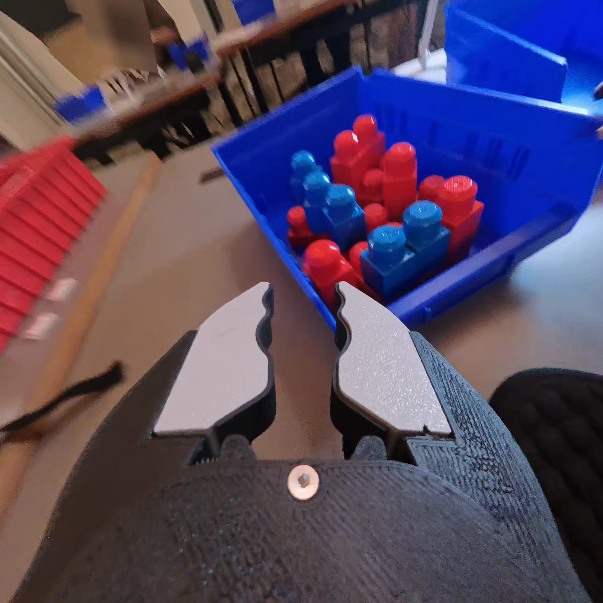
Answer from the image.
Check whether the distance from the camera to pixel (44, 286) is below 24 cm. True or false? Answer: False
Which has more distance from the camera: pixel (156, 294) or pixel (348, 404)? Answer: Pixel (156, 294)
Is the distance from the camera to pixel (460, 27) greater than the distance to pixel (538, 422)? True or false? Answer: True
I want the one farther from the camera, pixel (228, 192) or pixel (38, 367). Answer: Pixel (228, 192)
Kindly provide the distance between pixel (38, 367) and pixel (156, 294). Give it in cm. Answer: 14.6 cm
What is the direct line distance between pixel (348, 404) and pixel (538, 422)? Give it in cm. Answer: 15.9 cm
